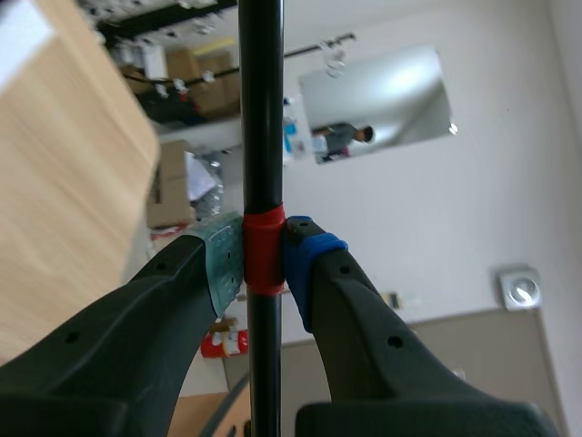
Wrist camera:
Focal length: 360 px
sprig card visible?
No
Please compute the straight-line distance between the surface at x=349, y=32 and the black rod near x=264, y=109. (Unit: meters) Tell me briefly.
Roughly 2.60m in a straight line.
